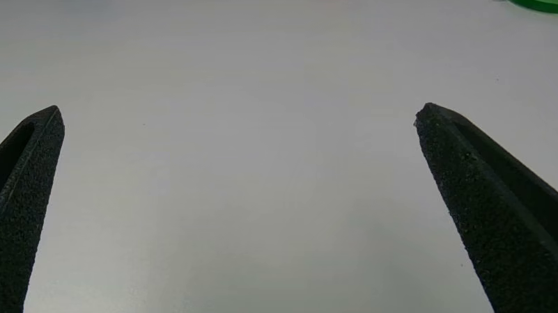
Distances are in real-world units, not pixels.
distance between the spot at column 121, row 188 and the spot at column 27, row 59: 185 millimeters.
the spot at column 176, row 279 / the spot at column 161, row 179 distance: 71 millimeters.
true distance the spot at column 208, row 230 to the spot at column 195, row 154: 61 millimeters.
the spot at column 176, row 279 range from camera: 228 millimeters.
